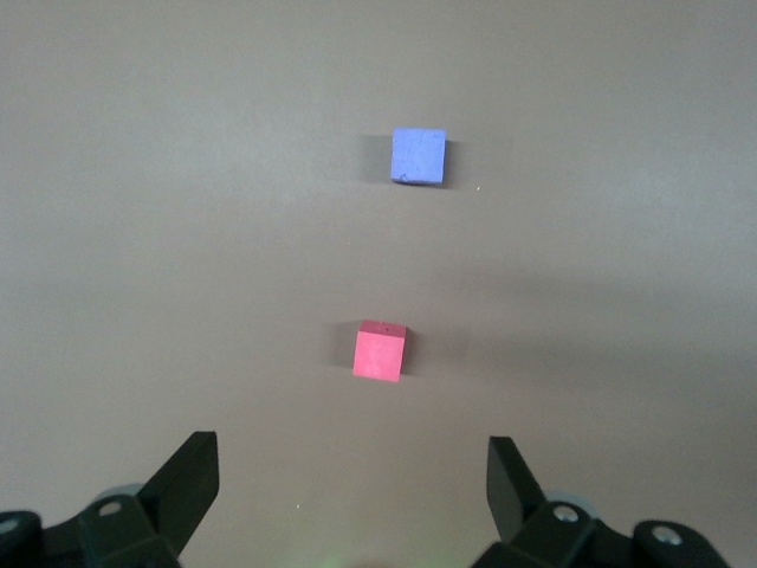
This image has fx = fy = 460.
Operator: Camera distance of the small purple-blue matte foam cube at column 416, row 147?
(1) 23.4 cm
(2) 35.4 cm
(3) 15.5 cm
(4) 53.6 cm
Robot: 4
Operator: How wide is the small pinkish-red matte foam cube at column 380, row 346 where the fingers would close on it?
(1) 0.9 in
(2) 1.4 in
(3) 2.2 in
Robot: 3
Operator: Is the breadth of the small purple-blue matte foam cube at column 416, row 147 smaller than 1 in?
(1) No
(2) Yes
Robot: 1
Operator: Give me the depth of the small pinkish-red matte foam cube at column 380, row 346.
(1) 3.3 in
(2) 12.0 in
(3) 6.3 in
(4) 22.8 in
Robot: 4
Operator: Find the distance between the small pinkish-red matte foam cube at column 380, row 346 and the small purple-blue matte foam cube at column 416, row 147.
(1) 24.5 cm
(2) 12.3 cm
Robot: 1
